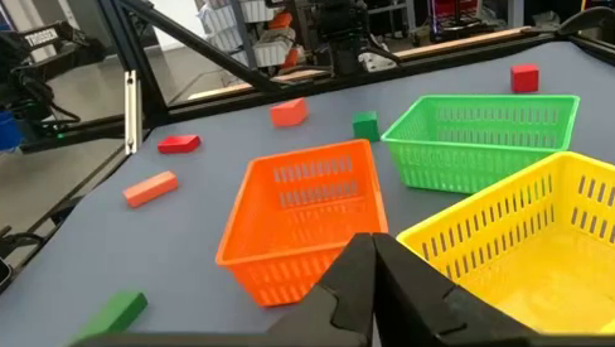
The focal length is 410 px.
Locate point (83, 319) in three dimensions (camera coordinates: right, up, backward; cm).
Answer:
(-17.7, -11.6, -33.0)

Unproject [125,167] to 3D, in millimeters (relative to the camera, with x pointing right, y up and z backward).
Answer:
(-267, 9, -614)

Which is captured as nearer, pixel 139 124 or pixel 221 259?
pixel 221 259

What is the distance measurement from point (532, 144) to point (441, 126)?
9.0 cm

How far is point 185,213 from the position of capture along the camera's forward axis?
446mm

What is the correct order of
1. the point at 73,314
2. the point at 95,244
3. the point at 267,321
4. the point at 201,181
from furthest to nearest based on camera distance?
the point at 201,181, the point at 95,244, the point at 73,314, the point at 267,321

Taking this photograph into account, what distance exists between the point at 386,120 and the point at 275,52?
7.822 feet

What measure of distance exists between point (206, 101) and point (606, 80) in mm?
638

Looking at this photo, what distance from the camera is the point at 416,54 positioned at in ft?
2.38

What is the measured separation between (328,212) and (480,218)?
0.500ft

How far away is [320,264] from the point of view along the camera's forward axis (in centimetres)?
26.0

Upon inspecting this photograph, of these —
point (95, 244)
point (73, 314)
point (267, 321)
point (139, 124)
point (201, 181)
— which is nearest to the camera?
point (267, 321)

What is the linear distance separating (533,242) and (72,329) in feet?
1.16

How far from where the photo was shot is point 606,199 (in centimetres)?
25.3

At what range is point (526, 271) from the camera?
258 millimetres

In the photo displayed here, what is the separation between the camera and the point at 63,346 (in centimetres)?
30.8

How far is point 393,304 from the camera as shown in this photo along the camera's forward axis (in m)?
0.08

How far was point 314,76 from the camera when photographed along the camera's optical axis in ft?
2.47

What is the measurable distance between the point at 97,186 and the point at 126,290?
11.58 inches

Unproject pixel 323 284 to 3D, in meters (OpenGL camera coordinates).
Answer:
(0.003, -0.020, -0.073)

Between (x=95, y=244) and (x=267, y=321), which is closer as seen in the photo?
(x=267, y=321)

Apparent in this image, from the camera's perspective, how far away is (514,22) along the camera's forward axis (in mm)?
2391

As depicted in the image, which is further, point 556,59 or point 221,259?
point 556,59
